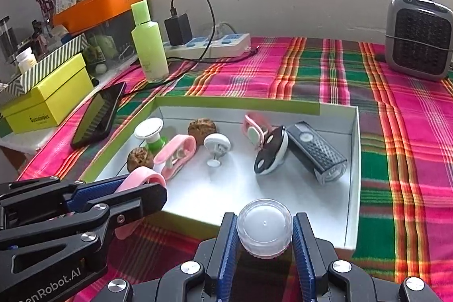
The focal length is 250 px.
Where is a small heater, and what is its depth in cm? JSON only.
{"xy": [420, 27], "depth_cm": 27.4}
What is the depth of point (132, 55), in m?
0.573
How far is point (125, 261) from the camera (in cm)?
16.9
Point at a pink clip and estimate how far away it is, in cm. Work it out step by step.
Location: (181, 148)
Edges: (165, 144), (184, 163)
Size in the image = sqrt((184 - 165)^2 + (163 - 144)^2) = 27 px
True size: about 2.6 cm
Depth = focal length * true size / size in the image = 250 * 2.6 / 27 = 24.1 cm
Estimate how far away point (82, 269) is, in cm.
7.0
